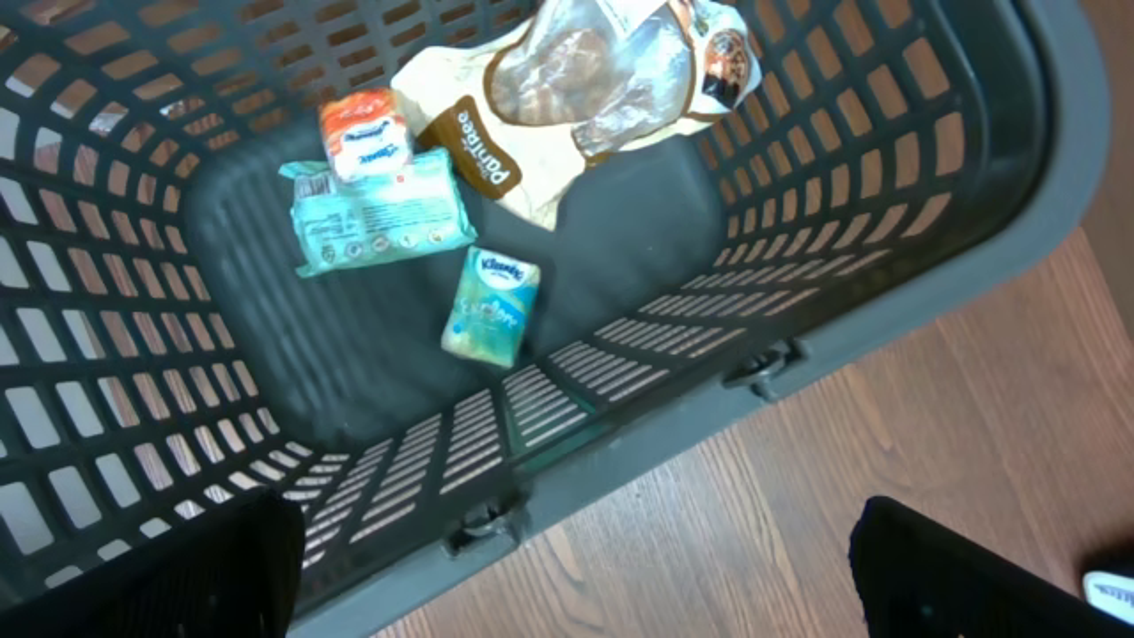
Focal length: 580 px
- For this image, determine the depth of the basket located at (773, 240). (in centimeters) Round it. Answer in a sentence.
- The depth is 36 cm.
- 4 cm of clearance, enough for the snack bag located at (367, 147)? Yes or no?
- No
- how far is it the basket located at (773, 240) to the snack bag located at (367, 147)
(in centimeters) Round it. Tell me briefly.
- Somewhere around 26 cm.
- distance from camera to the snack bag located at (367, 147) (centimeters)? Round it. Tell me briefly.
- Roughly 36 cm.
